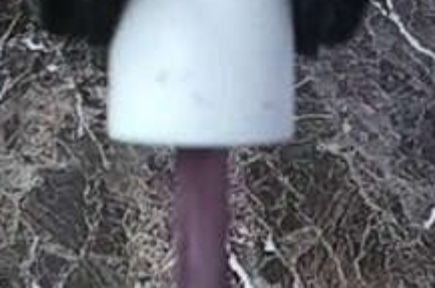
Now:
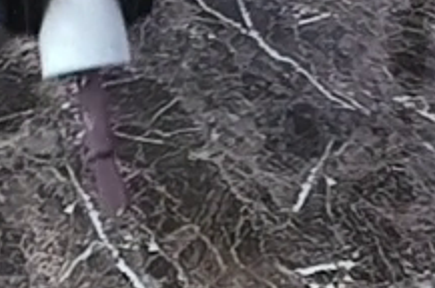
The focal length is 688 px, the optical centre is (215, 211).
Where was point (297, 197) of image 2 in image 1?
[429, 212]
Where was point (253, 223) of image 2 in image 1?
[380, 234]
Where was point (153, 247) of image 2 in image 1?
[269, 246]
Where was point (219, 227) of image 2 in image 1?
[343, 233]
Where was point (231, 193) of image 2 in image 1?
[360, 196]
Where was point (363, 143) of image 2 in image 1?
out of view
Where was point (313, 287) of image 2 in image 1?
out of view
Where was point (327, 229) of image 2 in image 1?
out of view
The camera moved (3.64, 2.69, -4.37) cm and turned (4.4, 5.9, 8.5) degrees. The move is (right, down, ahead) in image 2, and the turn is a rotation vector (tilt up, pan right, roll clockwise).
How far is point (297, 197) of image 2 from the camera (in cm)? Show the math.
Same point in image 1: (429, 212)
Lens distortion: too large to triangulate
Estimated depth ≈ 48.8 cm
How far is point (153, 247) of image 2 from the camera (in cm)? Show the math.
Same point in image 1: (269, 246)
Lens distortion: small
Corrected for the turn = (269, 246) rotated by (-4.4, -5.9, -8.5) degrees = (207, 296)
Disparity in x = 207 − 153 = 54 px
Pixels from centre = 207 − 215 = -8 px
Depth = (focal length × move right − pixels from centre × move ahead) / disparity = (688 × 3.64 − (-8) × (-4.37)) / 54 = (2504.32 − 34.96) / 54 = 2469.36 / 54 = 45.7 cm
